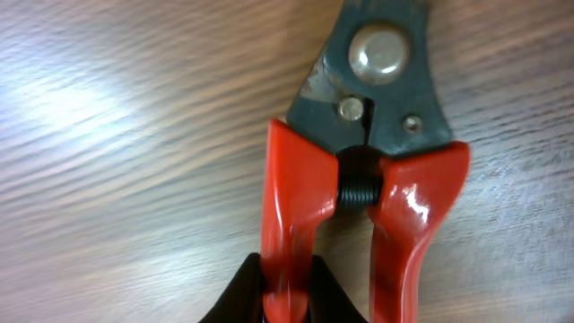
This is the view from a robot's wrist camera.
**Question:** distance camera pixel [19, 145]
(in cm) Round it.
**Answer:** 10 cm

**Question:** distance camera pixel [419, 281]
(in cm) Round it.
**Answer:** 11 cm

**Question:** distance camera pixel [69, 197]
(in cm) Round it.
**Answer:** 11 cm

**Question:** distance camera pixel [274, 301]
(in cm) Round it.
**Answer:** 8 cm

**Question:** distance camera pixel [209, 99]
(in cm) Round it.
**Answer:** 9 cm

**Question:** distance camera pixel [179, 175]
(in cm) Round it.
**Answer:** 10 cm

